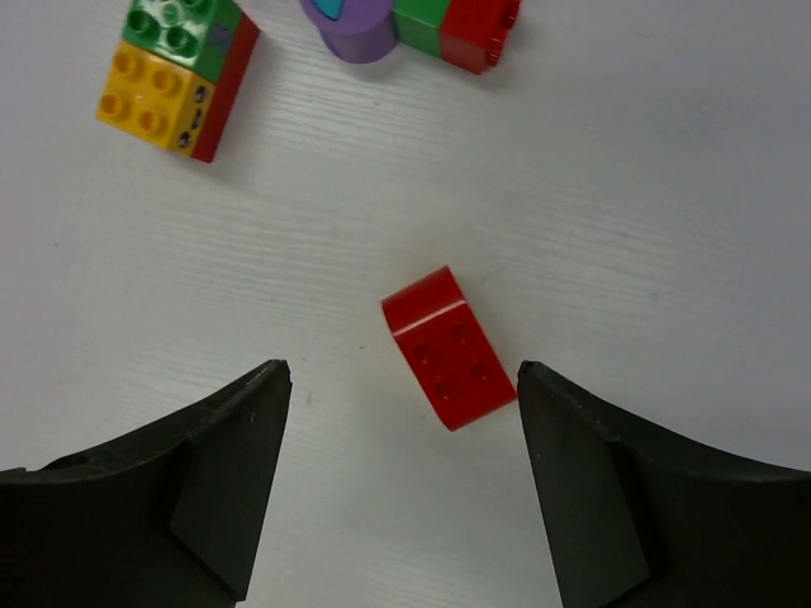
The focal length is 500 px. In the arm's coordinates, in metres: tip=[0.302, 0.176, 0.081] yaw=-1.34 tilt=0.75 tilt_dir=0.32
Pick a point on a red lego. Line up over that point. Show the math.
Red lego: pixel (440, 338)
Spot straight below the gripper: (411, 345)
Error right in the image ≈ 0.011 m
Error up in the image ≈ 0.003 m
Image right, in the arm's axes = (cos(yaw), sin(yaw)) = (cos(-1.34), sin(-1.34)) = (0.229, -0.973)
Image up, in the arm's axes = (-sin(yaw), cos(yaw)) = (0.973, 0.229)
Move = error right · image right + error up · image up = 0.011 · (0.229, -0.973) + 0.003 · (0.973, 0.229) = (0.005, -0.010) m
Target = tip + move = (0.302, 0.176) + (0.005, -0.010) = (0.307, 0.166) m
Length of the move = √(0.005² + (-0.010)²) = 0.011 m
Lined up before moving (within 0.02 m)? 0.011 < 0.02, so yes
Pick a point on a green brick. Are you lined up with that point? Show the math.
Green brick: pixel (190, 32)
Spot straight below the gripper: (411, 345)
Error right in the image ≈ -0.081 m
Error up in the image ≈ 0.117 m
Image right, in the arm's axes = (cos(yaw), sin(yaw)) = (cos(-1.34), sin(-1.34)) = (0.229, -0.973)
Image up, in the arm's axes = (-sin(yaw), cos(yaw)) = (0.973, 0.229)
Move = error right · image right + error up · image up = -0.081 · (0.229, -0.973) + 0.117 · (0.973, 0.229) = (0.095, 0.106) m
Target = tip + move = (0.302, 0.176) + (0.095, 0.106) = (0.397, 0.282) m
Length of the move = √(0.095² + 0.106²) = 0.142 m
Lined up (within 0.02 m)? 0.142 ≥ 0.02, so no
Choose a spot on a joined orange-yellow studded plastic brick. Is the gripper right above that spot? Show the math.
Joined orange-yellow studded plastic brick: pixel (156, 100)
Spot straight below the gripper: (411, 345)
Error right in the image ≈ -0.096 m
Error up in the image ≈ 0.093 m
Image right, in the arm's axes = (cos(yaw), sin(yaw)) = (cos(-1.34), sin(-1.34)) = (0.229, -0.973)
Image up, in the arm's axes = (-sin(yaw), cos(yaw)) = (0.973, 0.229)
Move = error right · image right + error up · image up = -0.096 · (0.229, -0.973) + 0.093 · (0.973, 0.229) = (0.069, 0.115) m
Target = tip + move = (0.302, 0.176) + (0.069, 0.115) = (0.371, 0.291) m
Length of the move = √(0.069² + 0.115²) = 0.134 m
Lined up (within 0.02 m)? 0.134 ≥ 0.02, so no
